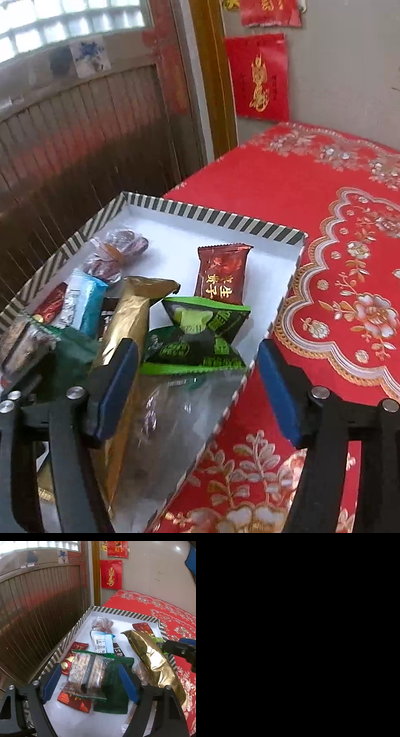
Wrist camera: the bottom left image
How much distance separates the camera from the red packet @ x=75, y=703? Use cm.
About 10.6 cm from the camera.
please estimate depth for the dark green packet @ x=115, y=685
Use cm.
That's 12.2 cm.
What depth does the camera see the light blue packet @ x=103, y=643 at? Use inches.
6.6 in from the camera.
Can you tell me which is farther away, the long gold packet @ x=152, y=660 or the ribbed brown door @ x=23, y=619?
The ribbed brown door, I'd say.
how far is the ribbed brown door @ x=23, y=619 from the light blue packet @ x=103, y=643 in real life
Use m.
Estimated: 0.298 m.
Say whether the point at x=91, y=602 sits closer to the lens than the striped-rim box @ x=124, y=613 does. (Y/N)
N
